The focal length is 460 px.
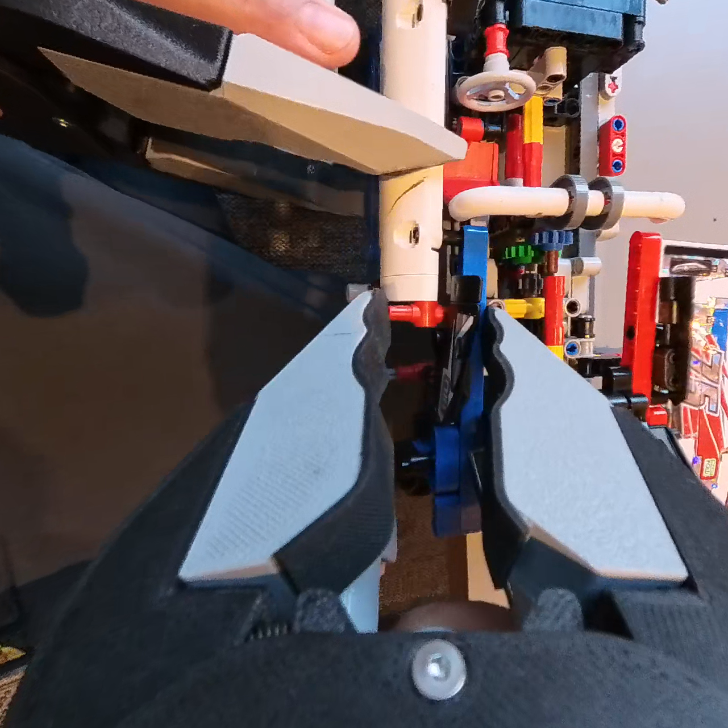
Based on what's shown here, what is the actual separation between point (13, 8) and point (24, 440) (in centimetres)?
23.2

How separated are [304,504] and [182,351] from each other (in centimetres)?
24.2

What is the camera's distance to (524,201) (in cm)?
12.9

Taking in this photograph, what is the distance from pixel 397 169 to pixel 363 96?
21 millimetres

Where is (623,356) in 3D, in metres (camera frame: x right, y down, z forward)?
(0.095, -0.003, 0.153)

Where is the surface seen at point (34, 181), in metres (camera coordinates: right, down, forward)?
(-0.178, -0.102, 0.287)

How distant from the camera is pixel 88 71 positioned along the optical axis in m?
0.119

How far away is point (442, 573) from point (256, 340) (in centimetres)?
18.2

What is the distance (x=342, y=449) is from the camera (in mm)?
85

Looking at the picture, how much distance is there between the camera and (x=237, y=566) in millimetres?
68

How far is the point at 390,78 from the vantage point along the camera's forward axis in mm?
131

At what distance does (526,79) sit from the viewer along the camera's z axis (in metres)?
0.125

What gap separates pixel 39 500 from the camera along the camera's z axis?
27.9 cm

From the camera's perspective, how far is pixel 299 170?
17.6 centimetres

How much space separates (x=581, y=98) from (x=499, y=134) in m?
0.034

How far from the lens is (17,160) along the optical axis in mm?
287

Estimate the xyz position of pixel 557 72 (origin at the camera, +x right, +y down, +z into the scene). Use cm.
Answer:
(6.2, -9.2, 13.4)
